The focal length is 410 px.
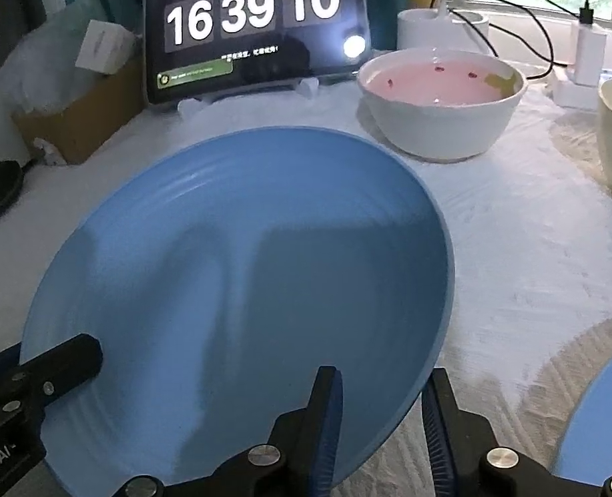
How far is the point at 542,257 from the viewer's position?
20.0cm

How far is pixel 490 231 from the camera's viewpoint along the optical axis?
0.733 ft

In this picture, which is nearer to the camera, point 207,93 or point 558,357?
point 558,357

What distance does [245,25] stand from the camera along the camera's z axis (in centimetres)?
39.2

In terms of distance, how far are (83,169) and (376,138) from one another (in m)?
0.30

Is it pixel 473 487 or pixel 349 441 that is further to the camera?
pixel 349 441

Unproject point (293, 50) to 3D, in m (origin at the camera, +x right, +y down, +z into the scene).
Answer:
(-0.019, -0.205, 0.394)

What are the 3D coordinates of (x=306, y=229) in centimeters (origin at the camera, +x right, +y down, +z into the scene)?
(0.0, -0.9, 18.9)

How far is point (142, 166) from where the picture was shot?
0.36 metres

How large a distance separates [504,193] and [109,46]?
39.0 centimetres

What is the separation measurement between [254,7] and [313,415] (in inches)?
16.65

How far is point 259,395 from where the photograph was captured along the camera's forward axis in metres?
0.15

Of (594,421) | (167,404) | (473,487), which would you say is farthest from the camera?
(167,404)

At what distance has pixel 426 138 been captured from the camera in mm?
257

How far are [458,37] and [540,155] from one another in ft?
0.51

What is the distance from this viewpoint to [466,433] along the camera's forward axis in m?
0.08

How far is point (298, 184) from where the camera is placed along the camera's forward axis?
20.4 cm
